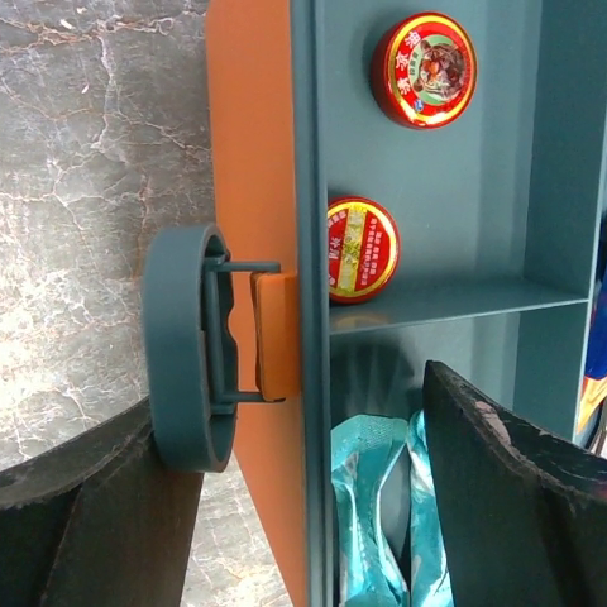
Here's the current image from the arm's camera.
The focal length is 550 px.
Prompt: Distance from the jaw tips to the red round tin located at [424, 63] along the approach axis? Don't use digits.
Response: four centimetres

